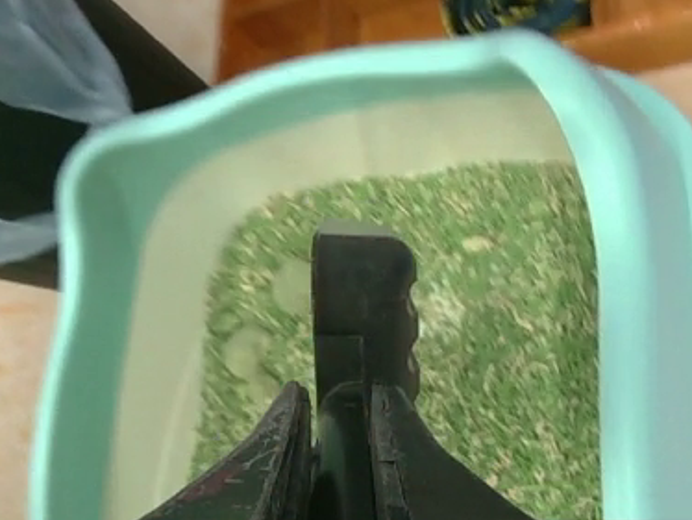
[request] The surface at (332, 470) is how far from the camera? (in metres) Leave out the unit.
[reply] 0.122
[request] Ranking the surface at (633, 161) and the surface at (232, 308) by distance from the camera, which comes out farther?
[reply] surface at (232, 308)
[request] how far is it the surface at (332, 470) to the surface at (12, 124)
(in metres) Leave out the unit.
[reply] 0.288
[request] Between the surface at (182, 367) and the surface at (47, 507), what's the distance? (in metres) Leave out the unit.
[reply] 0.141
